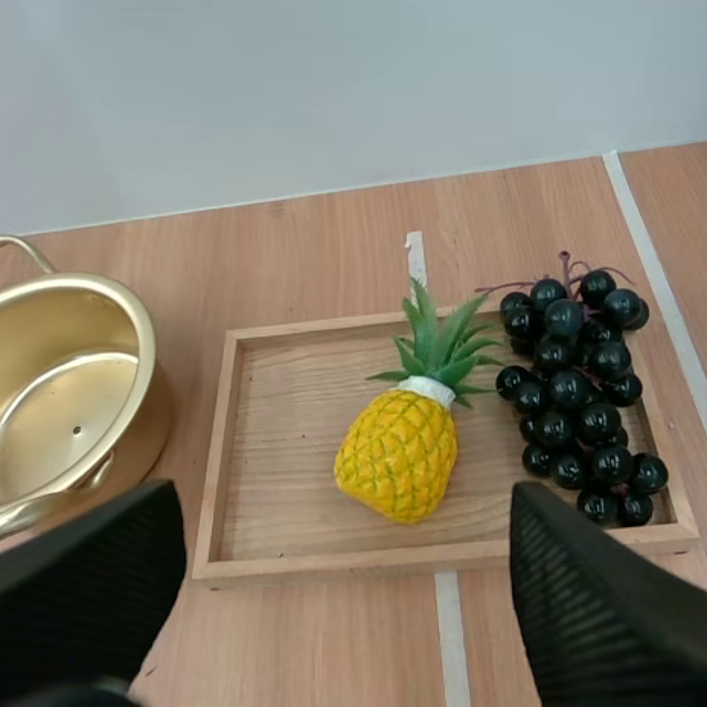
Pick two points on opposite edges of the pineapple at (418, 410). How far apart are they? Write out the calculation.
Physical span ~ 12.5 cm
Endpoints: (376, 510), (465, 303)
Span in pixels = sqrt((465 - 376)**2 + (510 - 303)**2) = 225 px
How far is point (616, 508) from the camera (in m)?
0.296
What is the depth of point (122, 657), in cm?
9.2
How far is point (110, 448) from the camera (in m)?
0.307
